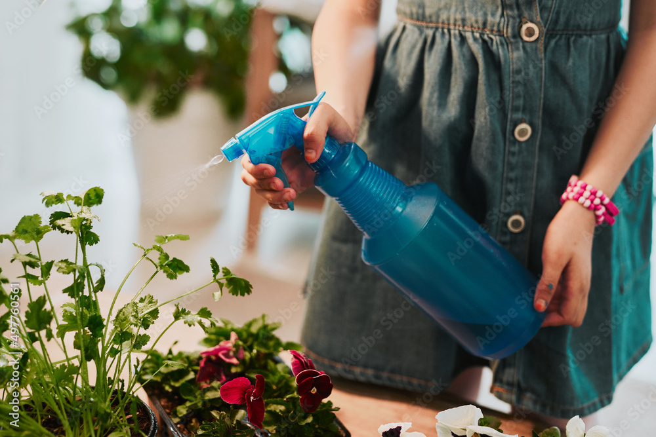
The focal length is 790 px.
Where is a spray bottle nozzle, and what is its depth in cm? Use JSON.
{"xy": [272, 138], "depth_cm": 60.2}
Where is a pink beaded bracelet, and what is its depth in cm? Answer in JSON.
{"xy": [590, 200], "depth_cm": 71.7}
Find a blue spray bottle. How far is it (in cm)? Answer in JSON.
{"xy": [412, 239], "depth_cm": 64.5}
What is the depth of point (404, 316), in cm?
84.2
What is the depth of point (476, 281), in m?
0.673
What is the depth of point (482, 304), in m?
0.676
